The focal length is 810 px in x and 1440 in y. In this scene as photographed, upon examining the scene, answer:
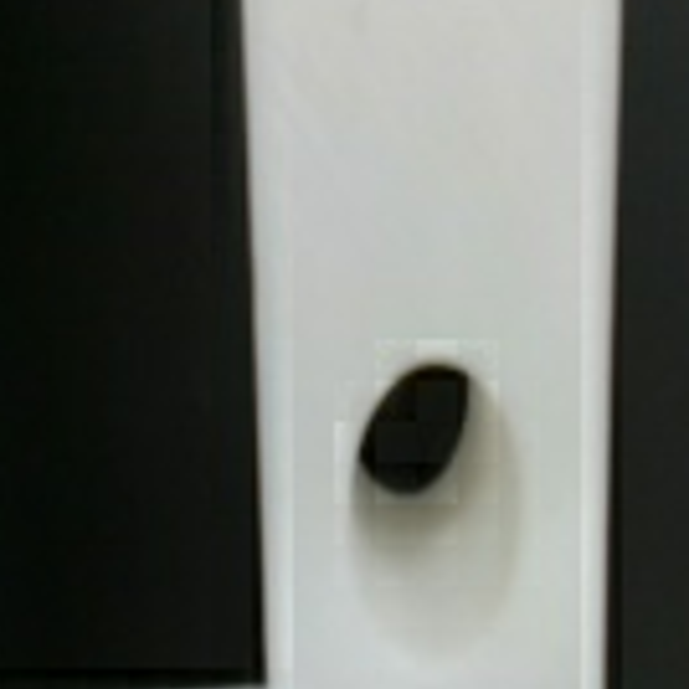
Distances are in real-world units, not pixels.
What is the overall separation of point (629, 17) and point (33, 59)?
0.328 feet

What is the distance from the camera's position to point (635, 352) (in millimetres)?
140

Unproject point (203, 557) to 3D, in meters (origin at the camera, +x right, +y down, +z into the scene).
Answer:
(-0.025, 0.021, 0.144)

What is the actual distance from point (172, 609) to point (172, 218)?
3.9cm

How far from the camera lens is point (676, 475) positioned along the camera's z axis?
0.141 meters

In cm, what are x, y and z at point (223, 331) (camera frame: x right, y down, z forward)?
(-2.1, -0.1, 14.1)

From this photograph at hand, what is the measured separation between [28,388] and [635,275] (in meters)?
0.105

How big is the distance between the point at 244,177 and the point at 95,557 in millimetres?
46

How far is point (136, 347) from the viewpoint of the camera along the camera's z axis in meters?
0.142

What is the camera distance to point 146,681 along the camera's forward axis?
146mm

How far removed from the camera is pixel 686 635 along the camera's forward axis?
5.62 inches

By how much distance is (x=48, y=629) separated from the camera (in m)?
0.145

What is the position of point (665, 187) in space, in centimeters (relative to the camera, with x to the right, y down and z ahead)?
(5.5, -1.5, 13.8)

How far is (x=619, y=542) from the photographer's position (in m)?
0.142

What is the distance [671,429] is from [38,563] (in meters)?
0.112

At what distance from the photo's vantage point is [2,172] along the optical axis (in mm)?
141

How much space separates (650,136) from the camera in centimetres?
13.8

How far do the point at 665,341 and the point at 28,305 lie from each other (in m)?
0.110
